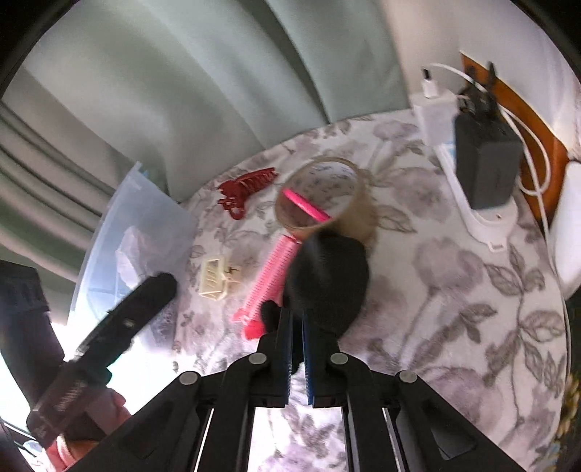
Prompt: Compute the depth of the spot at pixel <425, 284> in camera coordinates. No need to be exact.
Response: around 156 mm

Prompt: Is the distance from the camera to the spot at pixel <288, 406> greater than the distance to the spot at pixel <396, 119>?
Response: no

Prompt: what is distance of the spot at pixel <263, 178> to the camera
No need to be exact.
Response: around 308 mm

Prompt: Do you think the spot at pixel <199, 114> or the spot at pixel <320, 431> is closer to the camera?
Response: the spot at pixel <320, 431>

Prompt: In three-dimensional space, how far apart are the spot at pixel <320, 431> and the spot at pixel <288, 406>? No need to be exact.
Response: around 38 mm

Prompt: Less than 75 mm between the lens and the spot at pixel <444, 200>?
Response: no

